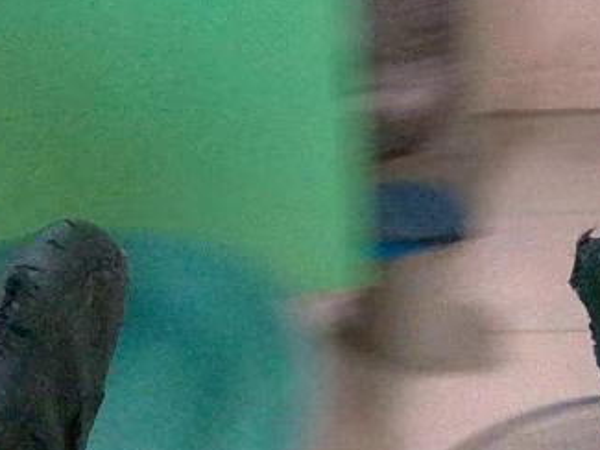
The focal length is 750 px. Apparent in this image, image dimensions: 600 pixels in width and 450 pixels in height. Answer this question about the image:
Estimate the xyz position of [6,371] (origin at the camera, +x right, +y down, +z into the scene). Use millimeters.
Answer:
(-26, 13, 68)

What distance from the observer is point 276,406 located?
0.674 ft

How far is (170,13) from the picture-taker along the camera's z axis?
0.34m

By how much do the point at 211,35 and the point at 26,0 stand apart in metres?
0.09

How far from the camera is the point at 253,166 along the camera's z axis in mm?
366

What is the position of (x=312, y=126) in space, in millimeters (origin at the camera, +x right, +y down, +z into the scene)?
(6, -47, 356)

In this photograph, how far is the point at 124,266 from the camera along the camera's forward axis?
102mm

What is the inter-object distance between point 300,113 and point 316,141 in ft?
0.05

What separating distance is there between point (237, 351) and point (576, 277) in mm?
153

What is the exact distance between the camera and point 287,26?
0.34 m

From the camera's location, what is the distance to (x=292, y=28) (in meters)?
0.34

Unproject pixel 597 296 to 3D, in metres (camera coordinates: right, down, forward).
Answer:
(0.038, 0.009, 0.095)

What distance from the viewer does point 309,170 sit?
1.201 feet

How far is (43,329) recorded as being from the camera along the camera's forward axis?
2.93 inches

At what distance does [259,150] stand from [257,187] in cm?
2.0

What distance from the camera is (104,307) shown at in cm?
9.3
